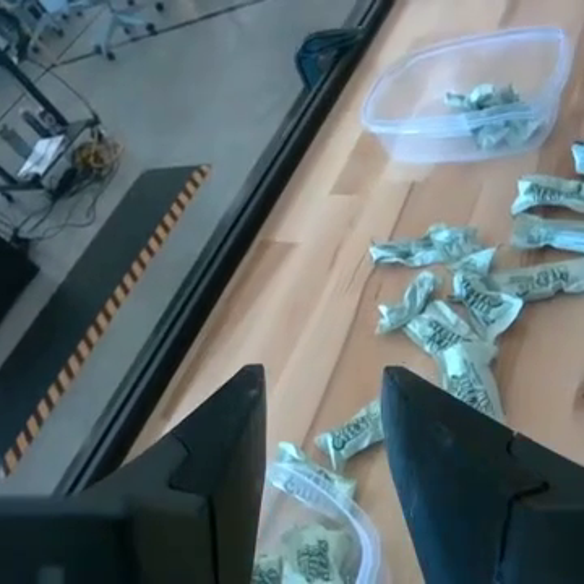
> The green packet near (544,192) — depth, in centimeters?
33.3 centimeters.
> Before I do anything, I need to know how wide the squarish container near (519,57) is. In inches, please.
5.6 inches.
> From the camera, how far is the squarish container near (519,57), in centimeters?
41.7 centimeters.
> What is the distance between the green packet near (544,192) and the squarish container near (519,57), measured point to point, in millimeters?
152 millimeters.
